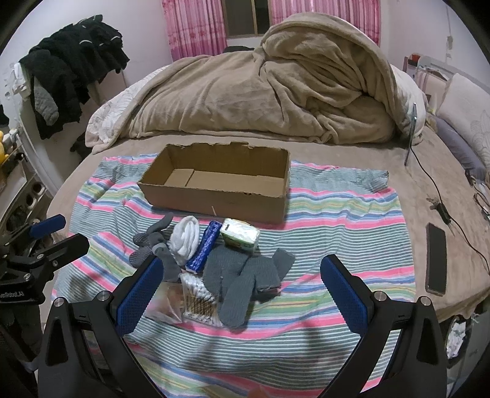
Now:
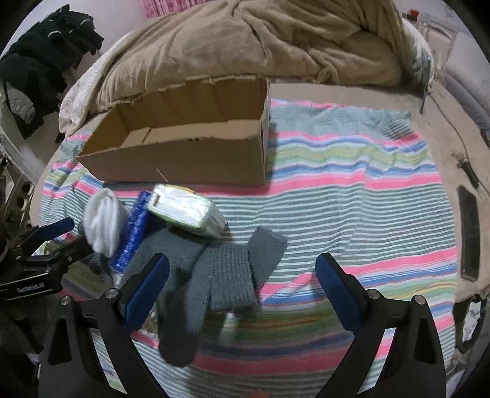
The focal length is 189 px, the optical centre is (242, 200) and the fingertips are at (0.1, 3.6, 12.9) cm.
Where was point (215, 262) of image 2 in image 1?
[256, 265]
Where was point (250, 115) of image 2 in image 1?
[274, 174]
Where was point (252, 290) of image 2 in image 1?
[279, 281]
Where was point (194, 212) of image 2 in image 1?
[250, 236]
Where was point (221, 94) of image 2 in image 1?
[256, 156]
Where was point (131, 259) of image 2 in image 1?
[205, 262]
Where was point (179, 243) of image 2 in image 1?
[234, 254]
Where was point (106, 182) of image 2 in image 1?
[154, 206]
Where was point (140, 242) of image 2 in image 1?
[209, 252]
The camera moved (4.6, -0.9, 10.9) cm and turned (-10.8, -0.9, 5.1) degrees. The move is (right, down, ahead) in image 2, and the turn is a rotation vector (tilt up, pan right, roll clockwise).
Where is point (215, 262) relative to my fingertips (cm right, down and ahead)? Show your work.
Match in image 1: (256, 265)
Lens distortion: small
With the camera's turn undone = (256, 265) rotated by (10.8, 0.9, -5.1) degrees = (262, 226)
Parallax in x = 262 - 215 = 47 px
Pixels from centre = 262 - 242 = 20 px
Depth = (focal length · move right - pixels from centre · move ahead) / parallax = (189 · 4.6 - 20 · 10.9) / 47 = (869.4 - 218) / 47 = 651.4 / 47 = 13.9 cm
Right of the camera ≈ -2.1 cm
Down from the camera ≈ 4.7 cm
Offset = (right, down, depth) - fingertips = (-2.1, 4.7, 13.9) - (0.1, 3.6, 12.9) = (-2.2, 1.1, 1.0) cm
Would the fingertips close on that exact spot? maybe
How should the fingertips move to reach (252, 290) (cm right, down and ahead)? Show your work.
Match in image 1: (279, 281)
Lens distortion: small
With the camera's turn undone = (279, 281) rotated by (10.8, 0.9, -5.1) degrees = (285, 238)
Parallax in y = 238 - 290 = -52 px
Pixels from centre = 238 - 200 = 38 px
Depth = (focal length · move down - pixels from centre · move ahead) / parallax = (189 · (-0.9) - 38 · 10.9) / (-52) = (-170.1 - 414.2) / (-52) = -584.3 / (-52) = 11.2 cm
Right of the camera ≈ 0.7 cm
Down from the camera ≈ 5.8 cm
Offset = (right, down, depth) - fingertips = (0.7, 5.8, 11.2) - (0.1, 3.6, 12.9) = (0.6, 2.2, -1.7) cm
Would the fingertips close on that exact spot? maybe
